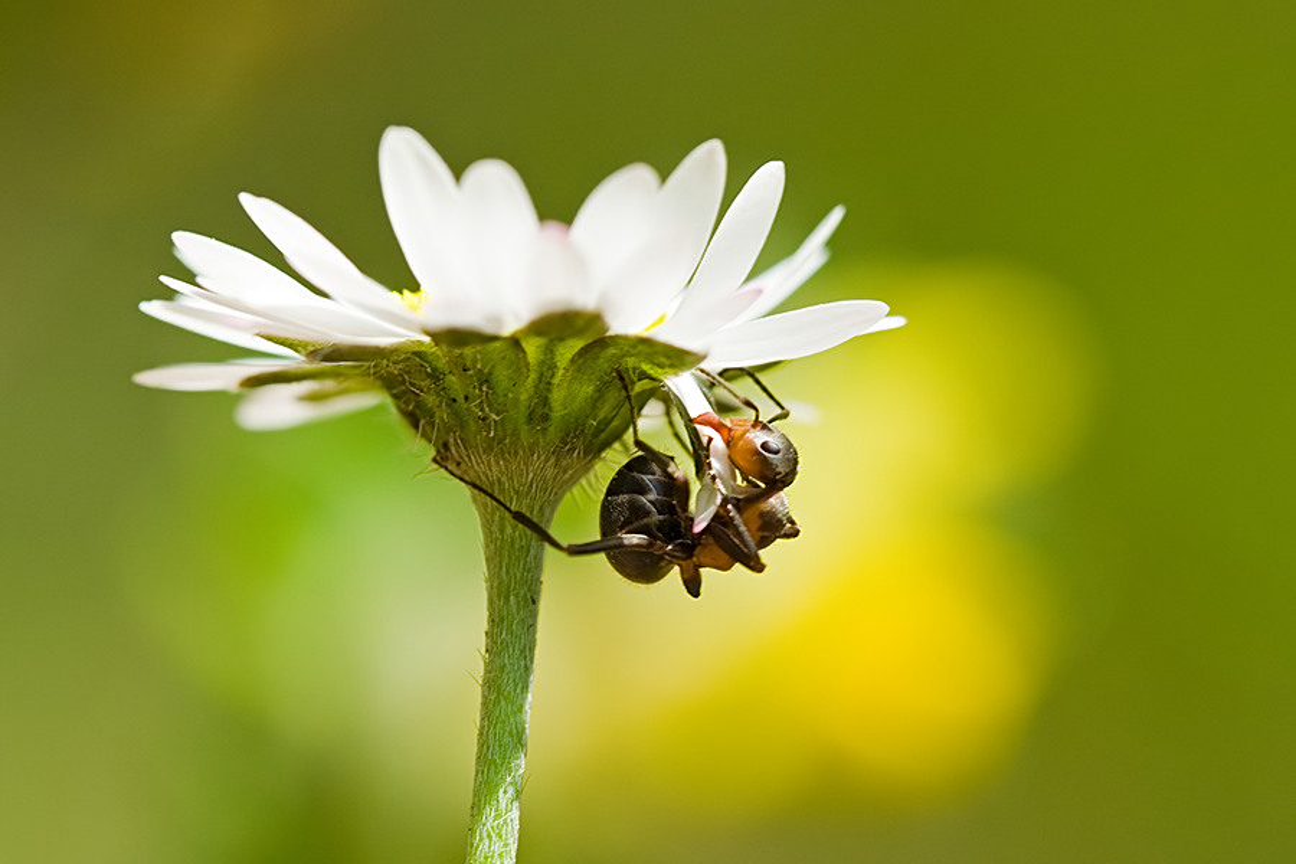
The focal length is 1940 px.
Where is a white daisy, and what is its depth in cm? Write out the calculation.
Pixel: (504, 277)
Endpoints: (141, 306), (827, 254)
Apparent span = sqrt((827 - 141)^2 + (306 - 254)^2) = 688 px
Real span: about 1.8 cm
Depth = focal length * real span / apparent span = 1940 * 1.8 / 688 = 5.1 cm
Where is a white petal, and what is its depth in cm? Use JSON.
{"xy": [300, 317], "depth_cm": 5.0}
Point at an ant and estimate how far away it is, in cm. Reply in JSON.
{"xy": [664, 501], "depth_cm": 5.9}
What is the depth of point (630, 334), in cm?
5.2
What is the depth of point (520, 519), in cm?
5.5
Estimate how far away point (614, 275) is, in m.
0.050
